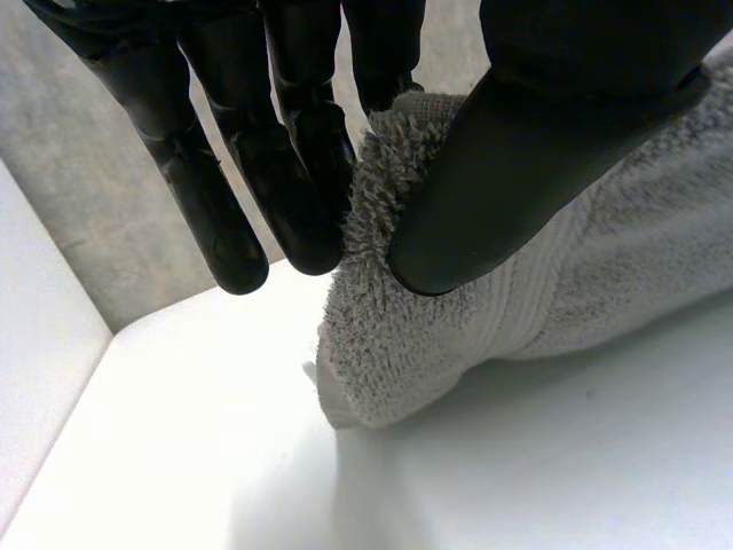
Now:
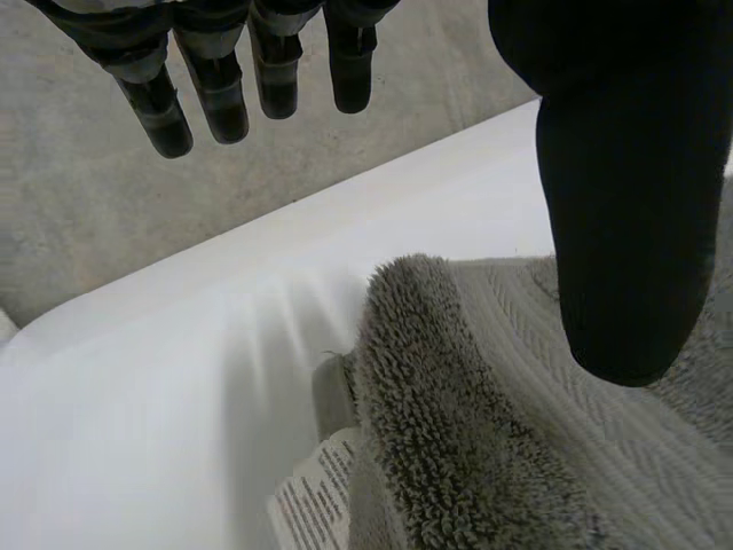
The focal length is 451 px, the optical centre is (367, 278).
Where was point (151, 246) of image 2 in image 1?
[210, 276]
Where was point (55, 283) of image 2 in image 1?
[139, 301]
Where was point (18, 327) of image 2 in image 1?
[113, 333]
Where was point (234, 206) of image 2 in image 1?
[271, 248]
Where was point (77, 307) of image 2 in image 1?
[157, 319]
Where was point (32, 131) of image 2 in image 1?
[137, 194]
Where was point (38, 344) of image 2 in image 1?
[135, 343]
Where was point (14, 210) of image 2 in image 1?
[118, 248]
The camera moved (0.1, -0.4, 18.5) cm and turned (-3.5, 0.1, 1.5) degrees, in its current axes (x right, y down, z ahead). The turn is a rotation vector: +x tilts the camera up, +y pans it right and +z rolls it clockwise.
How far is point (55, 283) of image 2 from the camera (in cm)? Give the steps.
Same point in image 1: (139, 301)
Lens distortion: small
With the camera's turn undone = (139, 301) rotated by (3.5, -0.1, -1.5) degrees = (139, 279)
Disparity in x = 139 − 55 = 84 px
Pixels from centre = 139 − 367 = -228 px
Depth = (focal length × move right − pixels from centre × move ahead) / disparity = (451 × 0.1 − (-228) × 18.5) / 84 = (45.1 − (-4218)) / 84 = 4263.1 / 84 = 50.8 cm
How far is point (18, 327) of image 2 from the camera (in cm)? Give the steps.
Same point in image 1: (113, 333)
Lens distortion: small
With the camera's turn undone = (113, 333) rotated by (3.5, -0.1, -1.5) degrees = (115, 312)
Disparity in x = 115 − 18 = 97 px
Pixels from centre = 115 − 367 = -252 px
Depth = (focal length × move right − pixels from centre × move ahead) / disparity = (451 × 0.1 − (-252) × 18.5) / 97 = (45.1 − (-4662)) / 97 = 4707.1 / 97 = 48.5 cm
